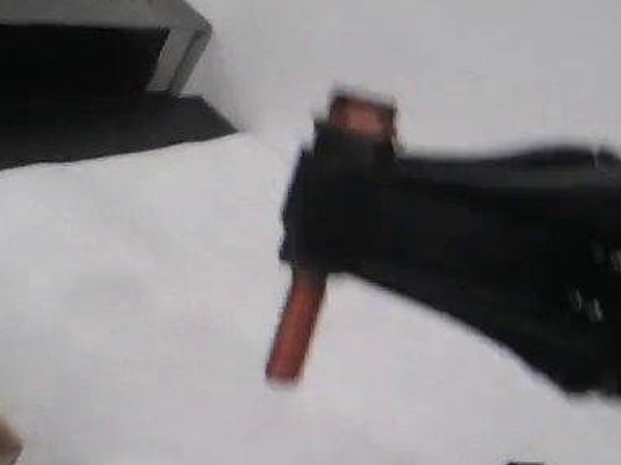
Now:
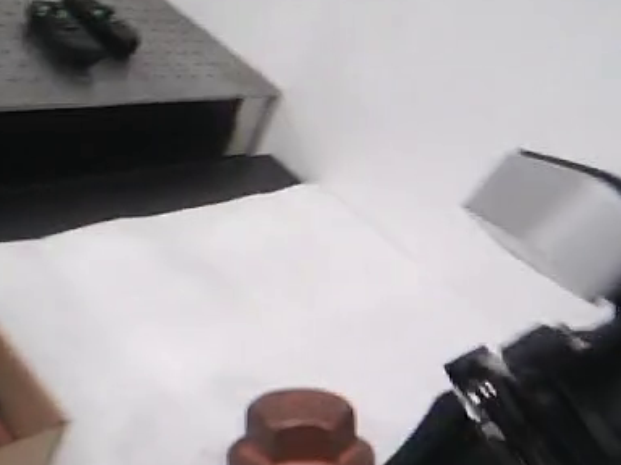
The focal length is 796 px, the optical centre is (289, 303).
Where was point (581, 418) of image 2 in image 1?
moved
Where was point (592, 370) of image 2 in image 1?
moved
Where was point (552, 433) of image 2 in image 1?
moved
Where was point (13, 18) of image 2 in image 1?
out of view
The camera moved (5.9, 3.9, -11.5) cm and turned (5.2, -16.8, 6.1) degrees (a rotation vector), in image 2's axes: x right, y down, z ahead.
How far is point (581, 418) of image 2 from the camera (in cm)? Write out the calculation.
Match in image 1: it moved, so can't triangulate
Depth ≈ 24.5 cm
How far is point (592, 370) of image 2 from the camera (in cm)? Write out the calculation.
Match in image 1: it moved, so can't triangulate
Depth ≈ 25.4 cm
